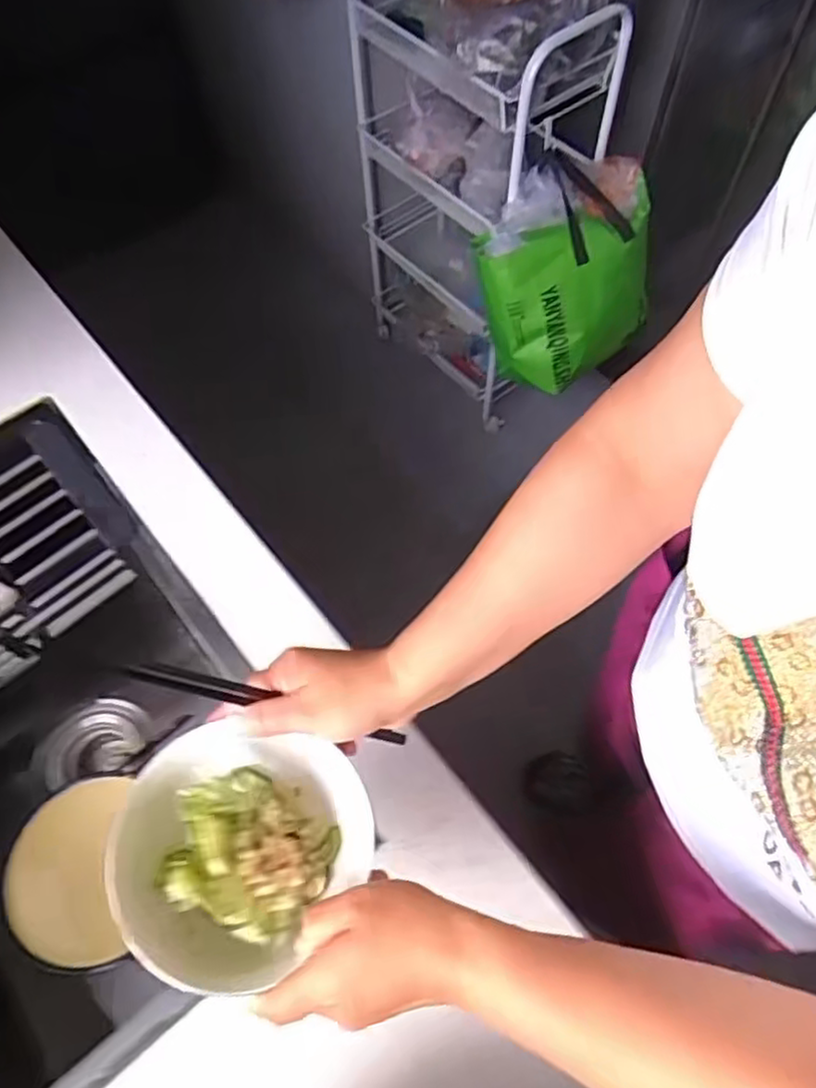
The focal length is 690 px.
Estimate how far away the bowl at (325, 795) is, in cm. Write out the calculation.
Edge pixels: (234, 716), (234, 996)
Actual size ~ 17.6 cm
Size in pixels = 996 - 716 = 280 px
Depth = focal length * actual size / size in pixels = 690 * 17.6 / 280 = 43.4 cm
